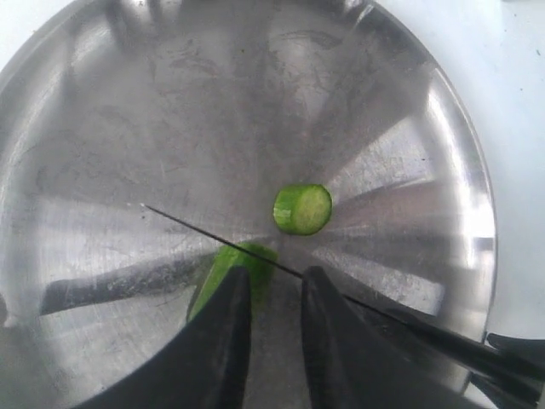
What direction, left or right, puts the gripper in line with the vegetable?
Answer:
right
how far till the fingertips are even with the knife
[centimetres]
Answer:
5.2
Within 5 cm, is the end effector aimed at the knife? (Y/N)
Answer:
Y
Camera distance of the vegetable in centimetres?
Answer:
17.7
